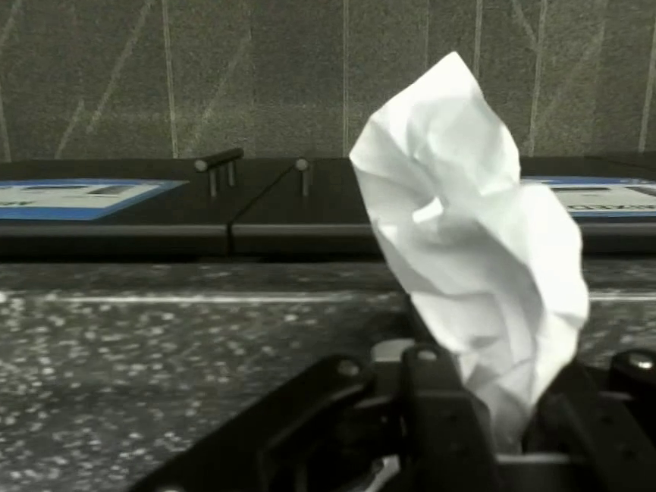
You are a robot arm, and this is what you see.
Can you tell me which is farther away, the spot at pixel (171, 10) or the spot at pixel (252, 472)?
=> Farther: the spot at pixel (171, 10)
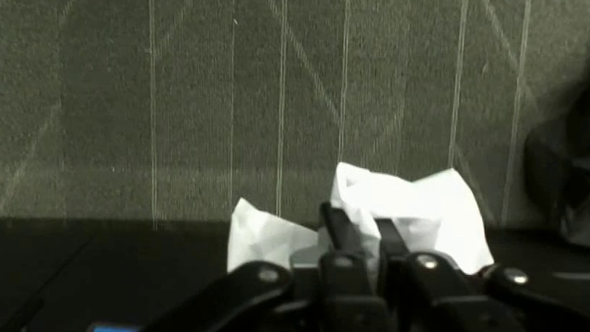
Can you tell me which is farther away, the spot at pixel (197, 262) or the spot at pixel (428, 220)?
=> Farther: the spot at pixel (197, 262)
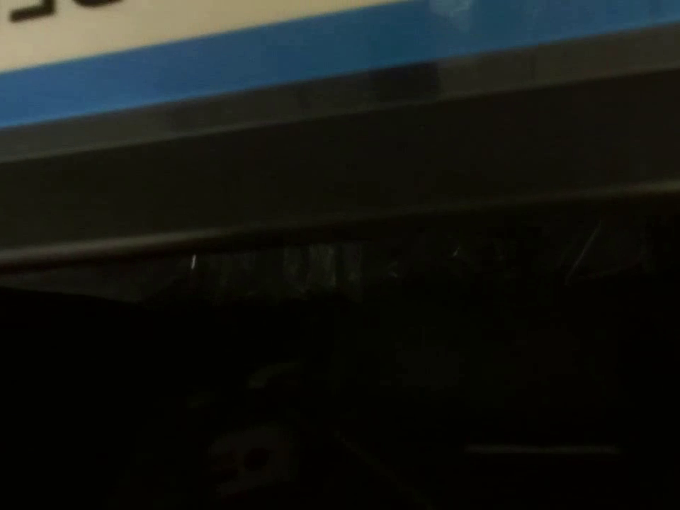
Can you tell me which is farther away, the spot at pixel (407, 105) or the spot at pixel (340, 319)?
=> Farther: the spot at pixel (340, 319)
